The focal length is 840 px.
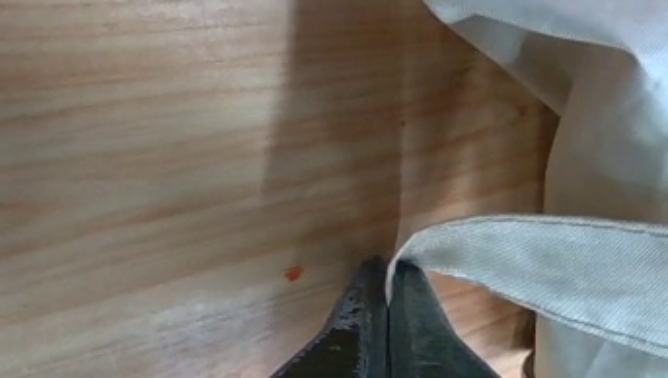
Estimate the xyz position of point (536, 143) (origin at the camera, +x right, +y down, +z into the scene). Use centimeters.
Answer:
(3.8, -0.9, 15.5)

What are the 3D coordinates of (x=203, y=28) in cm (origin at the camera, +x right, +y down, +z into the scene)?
(-1.7, -2.1, 11.2)

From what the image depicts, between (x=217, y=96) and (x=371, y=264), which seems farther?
(x=371, y=264)

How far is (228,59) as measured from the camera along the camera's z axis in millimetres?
116

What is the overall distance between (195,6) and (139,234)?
0.114 ft

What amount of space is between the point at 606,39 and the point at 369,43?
3.5 centimetres

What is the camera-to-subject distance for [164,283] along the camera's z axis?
13.1 cm

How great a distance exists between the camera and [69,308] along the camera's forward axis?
0.412ft

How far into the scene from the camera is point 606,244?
4.50 inches

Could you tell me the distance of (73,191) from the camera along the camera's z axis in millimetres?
116

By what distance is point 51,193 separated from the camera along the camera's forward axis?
0.114 m

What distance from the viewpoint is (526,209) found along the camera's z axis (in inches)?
6.46

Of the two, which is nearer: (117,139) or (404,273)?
(117,139)

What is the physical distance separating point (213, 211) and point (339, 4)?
0.036 meters

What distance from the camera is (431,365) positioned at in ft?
0.323

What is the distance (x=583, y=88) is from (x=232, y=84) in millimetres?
53

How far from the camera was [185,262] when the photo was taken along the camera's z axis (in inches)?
5.16

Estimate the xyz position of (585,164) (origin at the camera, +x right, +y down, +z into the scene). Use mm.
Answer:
(40, -4, 132)

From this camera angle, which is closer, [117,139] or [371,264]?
[117,139]

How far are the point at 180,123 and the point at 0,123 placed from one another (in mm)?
23

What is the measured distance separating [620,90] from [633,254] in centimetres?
2.5
